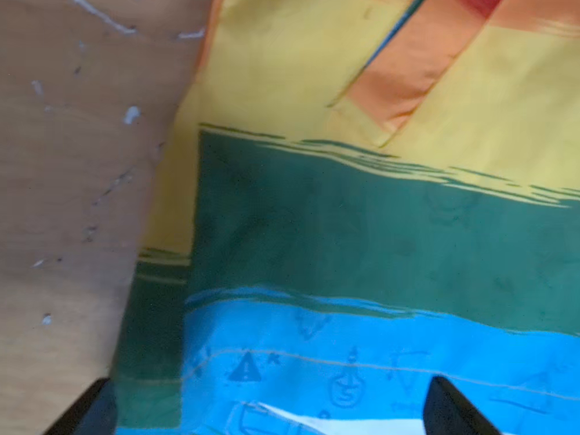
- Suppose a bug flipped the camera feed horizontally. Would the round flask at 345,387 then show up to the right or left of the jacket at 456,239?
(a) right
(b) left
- a
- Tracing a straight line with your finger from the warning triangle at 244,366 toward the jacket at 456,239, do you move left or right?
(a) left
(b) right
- b
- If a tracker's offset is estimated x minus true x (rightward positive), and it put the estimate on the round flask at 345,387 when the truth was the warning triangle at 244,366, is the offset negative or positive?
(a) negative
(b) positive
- b
